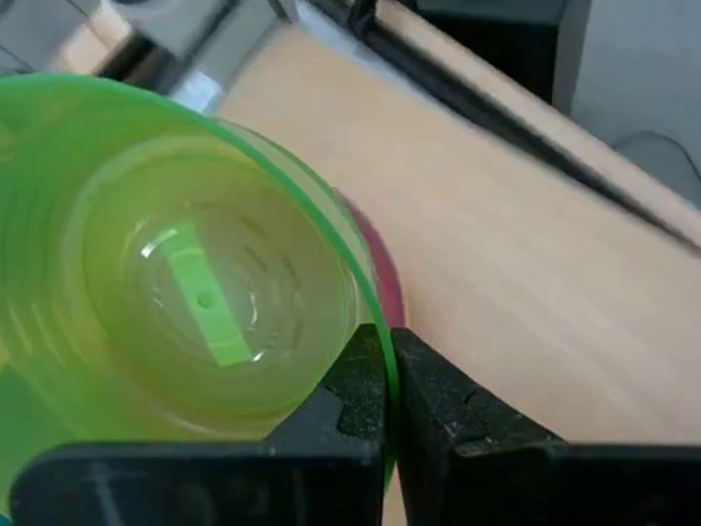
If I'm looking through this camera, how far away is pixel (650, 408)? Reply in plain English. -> Roughly 159mm.
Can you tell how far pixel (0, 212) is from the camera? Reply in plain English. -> Around 130mm.
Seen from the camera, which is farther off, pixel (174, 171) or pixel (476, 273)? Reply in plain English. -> Pixel (476, 273) is deeper.
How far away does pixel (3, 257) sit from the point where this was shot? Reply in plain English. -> Somewhere near 137mm.
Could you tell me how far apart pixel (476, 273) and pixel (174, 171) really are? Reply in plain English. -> It's about 118mm.
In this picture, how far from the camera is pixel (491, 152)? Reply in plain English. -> It's 196mm away.
